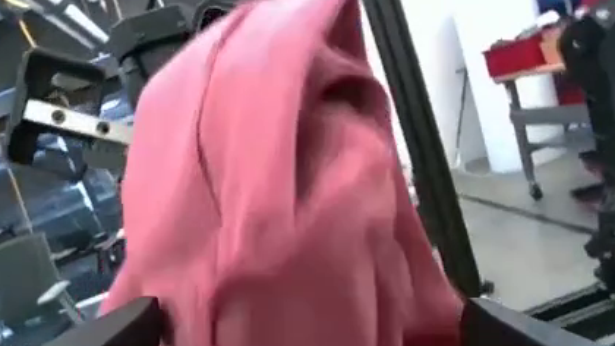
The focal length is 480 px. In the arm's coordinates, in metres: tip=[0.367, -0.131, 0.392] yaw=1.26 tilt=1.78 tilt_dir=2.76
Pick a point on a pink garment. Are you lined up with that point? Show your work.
Pink garment: pixel (278, 248)
Going straight down, the gripper lands at: (316, 320)
Error right in the picture ≈ -0.002 m
Error up in the picture ≈ -0.016 m, ignoring height (the point only appears above the landing spot because of the viewpoint)
Picture right, in the arm's axes = (cos(yaw), sin(yaw)) = (cos(1.26), sin(1.26)) = (0.306, 0.952)
Picture up, in the arm's axes = (-sin(yaw), cos(yaw)) = (-0.952, 0.306)
Move = error right * picture right + error up * picture up = -0.002 * (0.306, 0.952) + (-0.016) * (-0.952, 0.306) = (0.015, -0.007) m
Goal = tip + move = (0.367, -0.131) + (0.015, -0.007) = (0.382, -0.138) m
Distance to move = sqrt(0.015^2 + (-0.007)^2) = 0.017 m
Lined up (within 0.02 m)? 0.017 < 0.02, so yes
